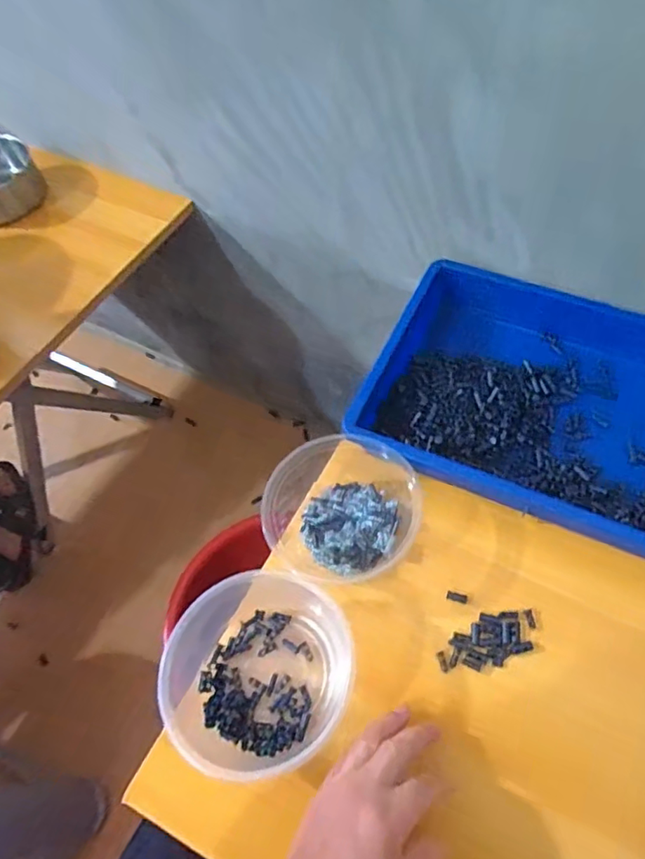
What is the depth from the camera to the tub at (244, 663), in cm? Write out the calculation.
Edges: (257, 570), (257, 781)
Actual size across the view ≈ 16.8 cm
Apparent size = 781 - 570 = 211 px
Focal length ≈ 560 px
Depth = focal length * actual size / apparent size = 560 * 16.8 / 211 = 44.6 cm
